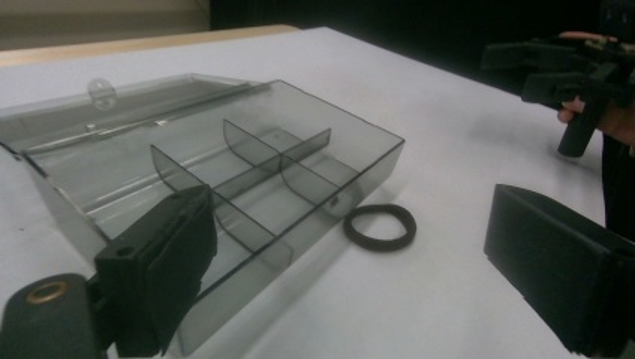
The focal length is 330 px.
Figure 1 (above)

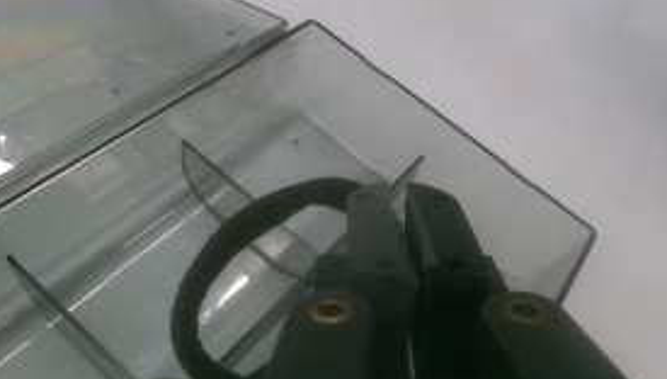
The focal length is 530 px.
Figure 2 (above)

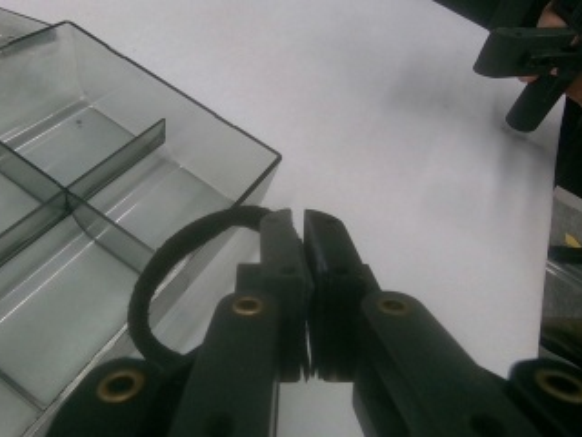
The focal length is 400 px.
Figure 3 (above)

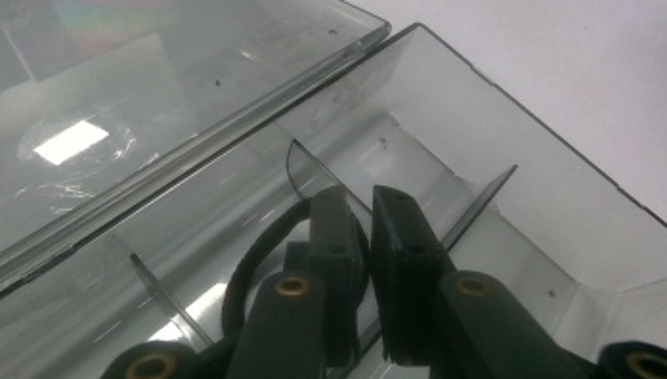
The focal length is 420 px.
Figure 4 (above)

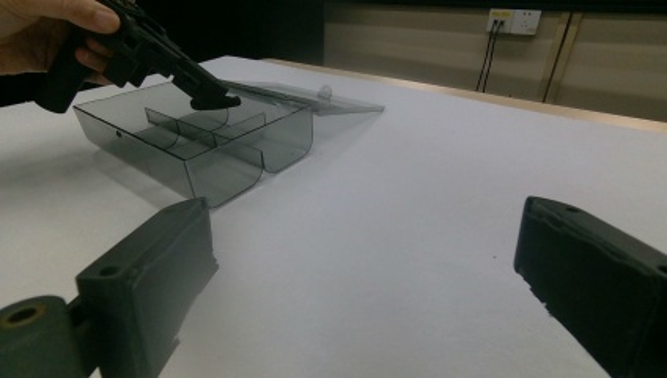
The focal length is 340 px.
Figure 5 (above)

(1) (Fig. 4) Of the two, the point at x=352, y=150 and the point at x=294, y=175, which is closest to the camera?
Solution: the point at x=294, y=175
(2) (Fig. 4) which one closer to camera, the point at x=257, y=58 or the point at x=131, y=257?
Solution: the point at x=131, y=257
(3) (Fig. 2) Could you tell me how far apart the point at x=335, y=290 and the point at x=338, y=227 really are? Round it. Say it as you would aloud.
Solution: twelve centimetres
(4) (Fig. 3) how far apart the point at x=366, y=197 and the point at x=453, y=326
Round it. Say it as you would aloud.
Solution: eight centimetres
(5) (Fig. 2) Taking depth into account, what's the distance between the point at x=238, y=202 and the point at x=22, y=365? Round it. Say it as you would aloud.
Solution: seven centimetres
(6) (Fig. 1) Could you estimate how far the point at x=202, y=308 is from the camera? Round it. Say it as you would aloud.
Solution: eleven centimetres
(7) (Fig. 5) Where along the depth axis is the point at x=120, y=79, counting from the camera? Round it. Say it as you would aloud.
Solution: twenty-seven centimetres
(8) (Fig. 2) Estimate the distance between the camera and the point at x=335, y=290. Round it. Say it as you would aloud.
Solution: eight centimetres
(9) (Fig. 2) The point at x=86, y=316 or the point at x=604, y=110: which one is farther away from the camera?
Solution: the point at x=604, y=110
